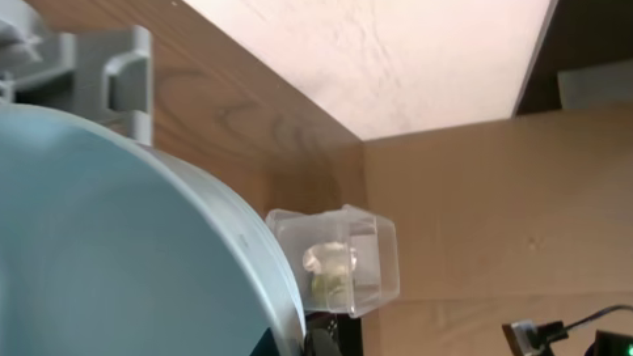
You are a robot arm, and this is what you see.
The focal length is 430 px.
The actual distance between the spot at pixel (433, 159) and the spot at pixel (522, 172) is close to 20.1 centimetres.
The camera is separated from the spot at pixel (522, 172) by 100.1 centimetres.
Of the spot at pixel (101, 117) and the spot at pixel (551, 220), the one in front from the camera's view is the spot at pixel (101, 117).
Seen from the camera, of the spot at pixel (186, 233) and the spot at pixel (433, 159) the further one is the spot at pixel (433, 159).
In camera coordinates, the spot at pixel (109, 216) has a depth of 13.2 centimetres.
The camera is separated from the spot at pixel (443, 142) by 105.9 centimetres.
